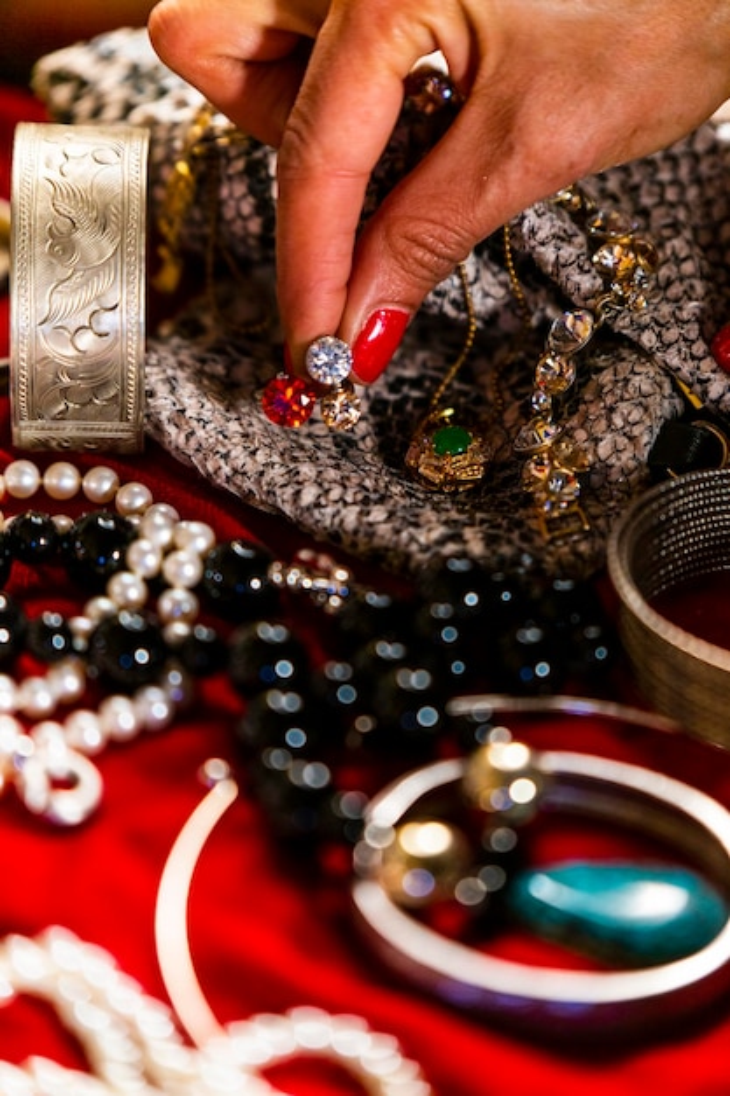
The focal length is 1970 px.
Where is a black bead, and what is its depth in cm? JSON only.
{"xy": [284, 723], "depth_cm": 31.7}
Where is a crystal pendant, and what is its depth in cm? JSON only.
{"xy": [447, 454], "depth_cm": 38.2}
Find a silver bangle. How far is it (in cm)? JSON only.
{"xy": [77, 288], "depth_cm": 38.0}
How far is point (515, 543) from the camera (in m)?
0.358
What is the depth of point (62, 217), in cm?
38.1
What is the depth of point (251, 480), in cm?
37.8
